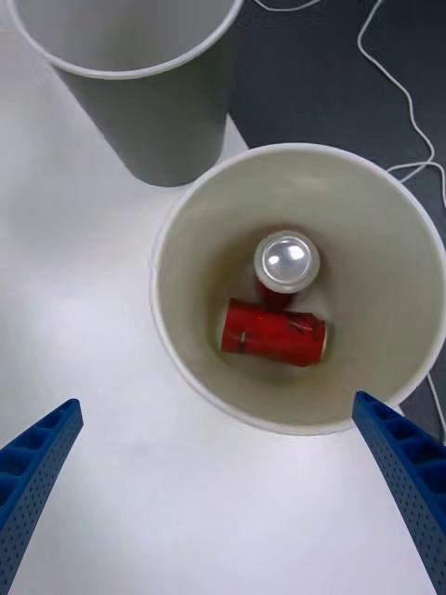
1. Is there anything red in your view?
Yes, there is something red inside the round container.
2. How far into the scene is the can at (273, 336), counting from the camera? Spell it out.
forty-two centimetres
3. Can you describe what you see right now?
I see two red cans inside a round, pale bin on a white surface, with another bin beside it, a white cable on a dark area behind, and my blue gripper fingers at the lower edges.
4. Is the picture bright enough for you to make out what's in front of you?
Yes, the scene is well lit, though fine details look a bit soft.
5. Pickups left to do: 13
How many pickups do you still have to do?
I have 13 pickups left to do.
